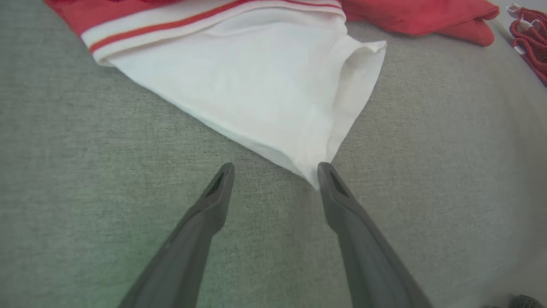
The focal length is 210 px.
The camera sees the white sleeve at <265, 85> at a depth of five inches.
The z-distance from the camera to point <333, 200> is three inches.
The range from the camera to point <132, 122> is four inches.
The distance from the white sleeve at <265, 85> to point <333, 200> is three inches.
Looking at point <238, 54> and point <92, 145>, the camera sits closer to point <92, 145>.
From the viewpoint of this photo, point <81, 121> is four inches away.
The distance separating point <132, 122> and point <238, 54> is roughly three inches.
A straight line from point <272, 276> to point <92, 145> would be four inches long.
